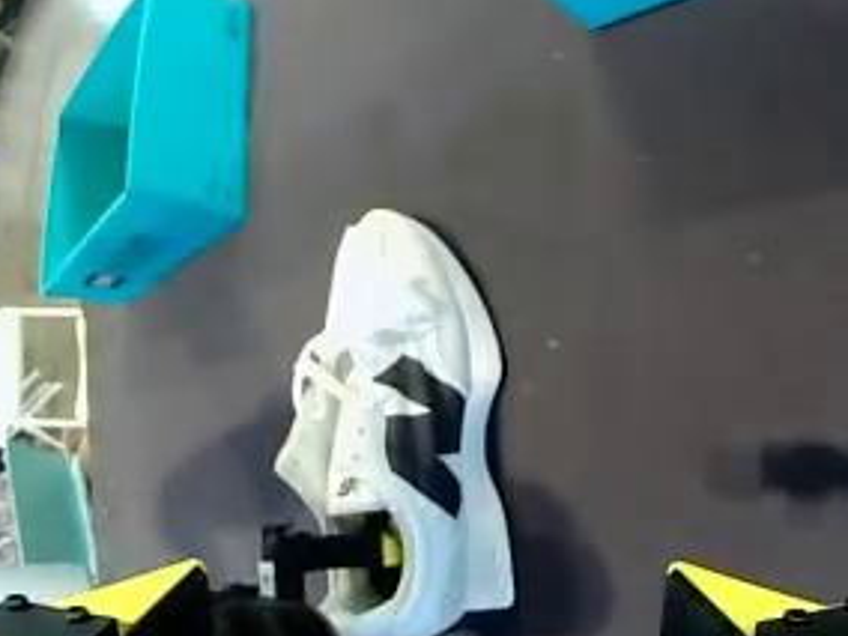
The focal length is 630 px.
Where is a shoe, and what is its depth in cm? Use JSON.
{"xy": [392, 389], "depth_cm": 37.4}
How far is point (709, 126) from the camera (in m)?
0.32
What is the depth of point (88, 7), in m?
4.46
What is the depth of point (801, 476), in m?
0.28
